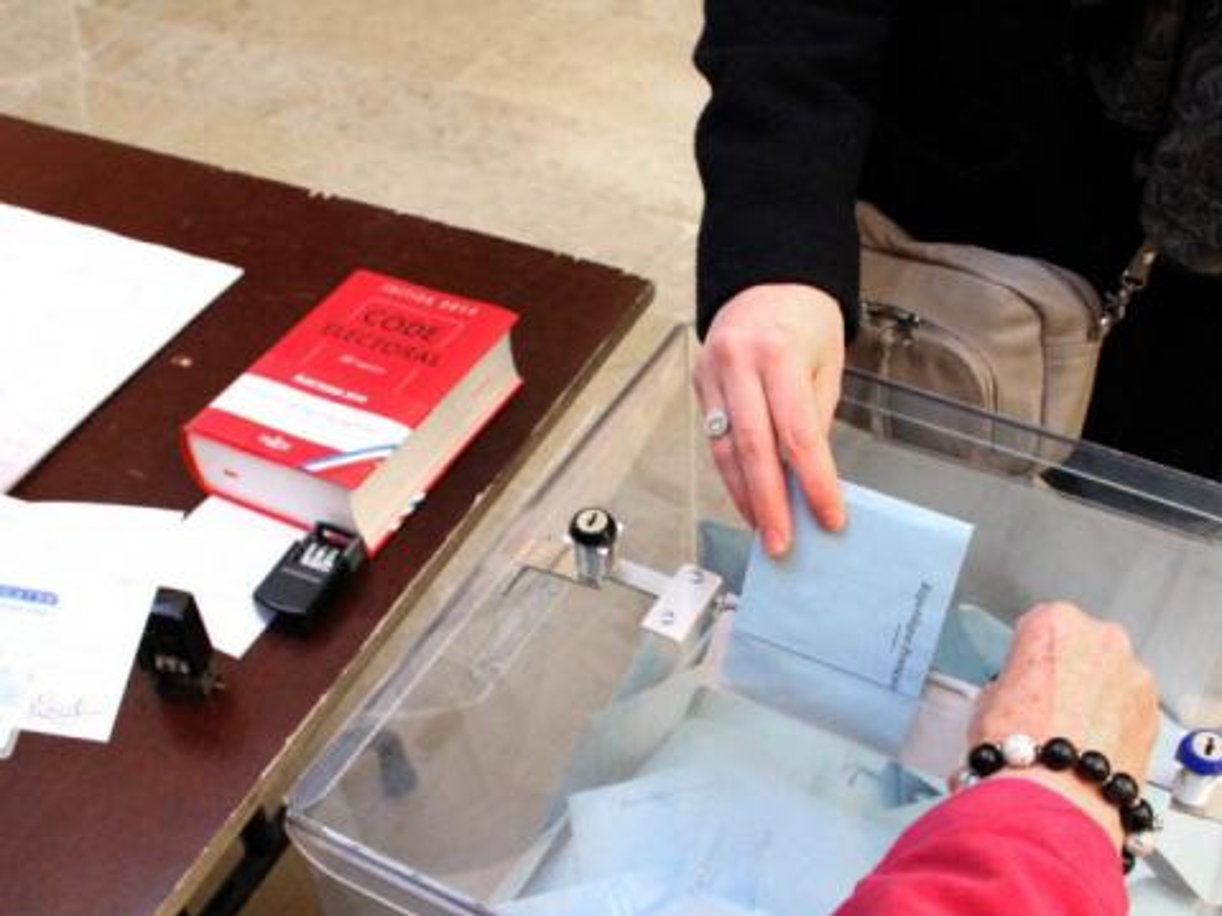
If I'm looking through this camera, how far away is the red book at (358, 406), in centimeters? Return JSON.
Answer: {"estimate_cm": 86}
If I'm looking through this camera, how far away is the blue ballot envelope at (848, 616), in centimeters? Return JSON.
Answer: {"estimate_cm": 74}
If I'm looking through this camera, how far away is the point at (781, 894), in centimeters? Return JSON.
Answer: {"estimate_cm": 76}
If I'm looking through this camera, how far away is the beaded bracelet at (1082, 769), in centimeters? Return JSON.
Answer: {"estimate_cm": 65}
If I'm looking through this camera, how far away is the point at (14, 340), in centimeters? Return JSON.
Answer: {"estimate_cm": 96}
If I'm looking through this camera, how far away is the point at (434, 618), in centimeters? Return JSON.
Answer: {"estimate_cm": 81}
